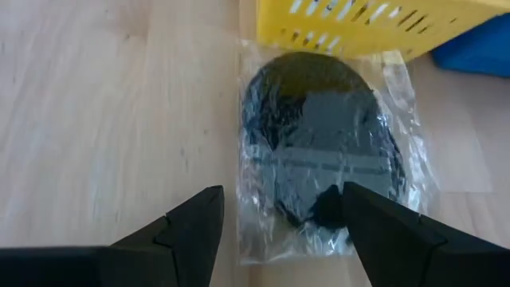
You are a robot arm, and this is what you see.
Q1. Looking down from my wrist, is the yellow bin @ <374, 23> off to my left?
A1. No

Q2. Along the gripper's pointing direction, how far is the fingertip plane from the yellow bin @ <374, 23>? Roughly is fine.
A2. 0.04 metres

